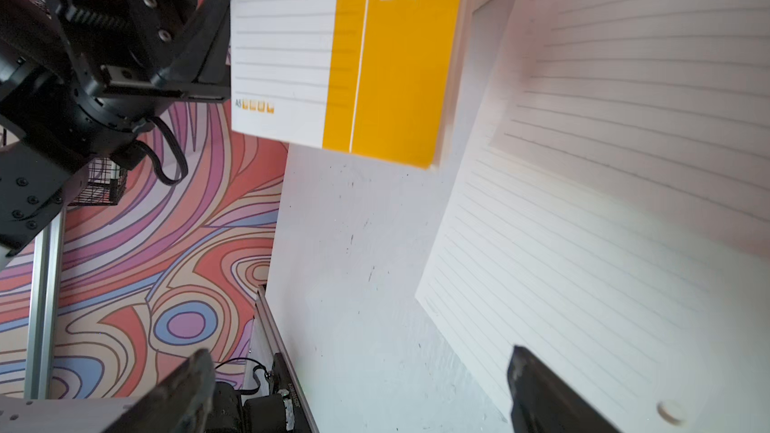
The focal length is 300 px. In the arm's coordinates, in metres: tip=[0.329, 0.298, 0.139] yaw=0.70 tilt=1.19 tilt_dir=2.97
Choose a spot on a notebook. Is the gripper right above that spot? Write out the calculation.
Notebook: pixel (351, 5)
Spot straight below the gripper: (566, 342)
Error right in the image: about -0.006 m
Error up in the image: about 0.141 m
Image right, in the arm's axes = (cos(yaw), sin(yaw)) = (cos(0.70), sin(0.70)) = (0.765, 0.644)
Image up, in the arm's axes = (-sin(yaw), cos(yaw)) = (-0.644, 0.765)
Move = error right * image right + error up * image up = -0.006 * (0.765, 0.644) + 0.141 * (-0.644, 0.765) = (-0.095, 0.104) m
New position = tip + move = (0.329, 0.298) + (-0.095, 0.104) = (0.234, 0.402) m
Length of the move = sqrt((-0.095)^2 + 0.104^2) = 0.141 m
Lined up (within 0.02 m)? 0.141 >= 0.02, so no
